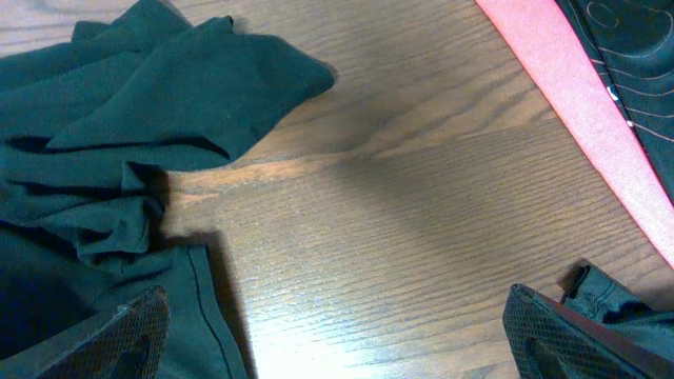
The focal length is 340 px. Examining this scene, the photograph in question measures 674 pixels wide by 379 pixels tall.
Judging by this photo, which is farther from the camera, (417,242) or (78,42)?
(78,42)

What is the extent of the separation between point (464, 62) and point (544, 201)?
14.1cm

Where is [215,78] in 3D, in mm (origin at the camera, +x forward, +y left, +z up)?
(297, 103, 96)

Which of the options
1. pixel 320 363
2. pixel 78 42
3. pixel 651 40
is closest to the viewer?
pixel 320 363

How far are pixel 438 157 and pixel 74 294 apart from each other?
325 mm

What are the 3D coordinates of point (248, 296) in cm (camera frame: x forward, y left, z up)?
(27.7, 7.0, -8.8)

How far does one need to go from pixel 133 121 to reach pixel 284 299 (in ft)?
0.653

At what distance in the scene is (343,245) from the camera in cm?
28.2

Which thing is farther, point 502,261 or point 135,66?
point 135,66

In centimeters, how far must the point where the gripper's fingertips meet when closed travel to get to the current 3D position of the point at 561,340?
5.4

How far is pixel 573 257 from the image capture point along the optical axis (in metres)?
0.272

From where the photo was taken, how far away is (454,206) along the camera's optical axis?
285 mm

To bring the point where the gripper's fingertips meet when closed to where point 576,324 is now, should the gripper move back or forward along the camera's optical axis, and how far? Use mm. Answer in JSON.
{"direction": "back", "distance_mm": 24}

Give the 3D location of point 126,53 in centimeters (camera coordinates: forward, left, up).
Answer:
(31.4, 19.2, 12.5)

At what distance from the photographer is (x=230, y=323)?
0.273 m

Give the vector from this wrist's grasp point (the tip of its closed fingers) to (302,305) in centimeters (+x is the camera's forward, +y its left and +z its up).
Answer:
(17.9, 2.5, -6.0)

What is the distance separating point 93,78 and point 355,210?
0.868ft

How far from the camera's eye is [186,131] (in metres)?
0.300

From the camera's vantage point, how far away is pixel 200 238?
0.947 ft

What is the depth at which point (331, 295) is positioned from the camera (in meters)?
0.275

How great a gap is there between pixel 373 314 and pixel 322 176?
0.120 metres

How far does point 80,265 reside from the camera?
0.282 metres

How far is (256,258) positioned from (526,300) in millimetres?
230

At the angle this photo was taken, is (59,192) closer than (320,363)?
No

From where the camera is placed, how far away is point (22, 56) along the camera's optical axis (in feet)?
1.021

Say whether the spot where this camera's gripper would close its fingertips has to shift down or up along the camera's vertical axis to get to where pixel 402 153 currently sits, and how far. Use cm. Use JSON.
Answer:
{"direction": "up", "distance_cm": 6.5}

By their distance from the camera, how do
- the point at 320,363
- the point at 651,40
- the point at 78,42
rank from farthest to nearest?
the point at 78,42 > the point at 651,40 > the point at 320,363
